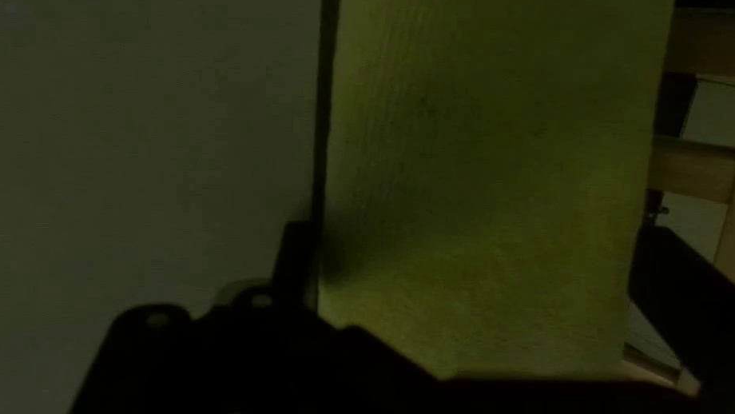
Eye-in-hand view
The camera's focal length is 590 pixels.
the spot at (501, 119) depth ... 15.2 cm
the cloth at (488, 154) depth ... 15.4 cm
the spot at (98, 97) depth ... 11.6 cm
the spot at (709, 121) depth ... 26.3 cm
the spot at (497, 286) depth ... 16.6 cm
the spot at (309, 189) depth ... 15.4 cm
